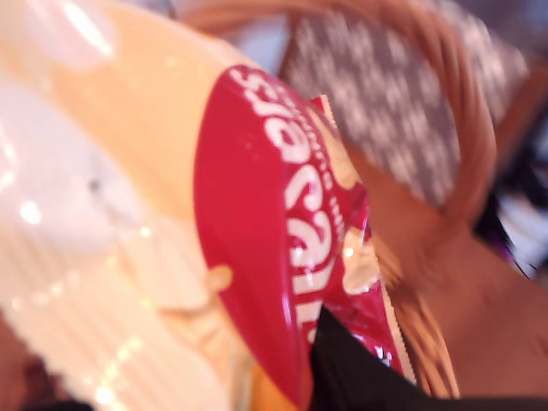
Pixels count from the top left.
Operator: distance camera point (x=530, y=365)
In mm, please.
Robot: Roughly 371 millimetres
Operator: Point (x=474, y=315) vs point (x=388, y=388), which is nearer the lens?
Robot: Point (x=388, y=388)
Operator: is the camera less than 580 millimetres away from point (x=547, y=337)
Robot: Yes
Operator: Measure how far point (x=530, y=365) and point (x=547, y=337) are from each other. In mm, please.
Robot: Roughly 44 millimetres
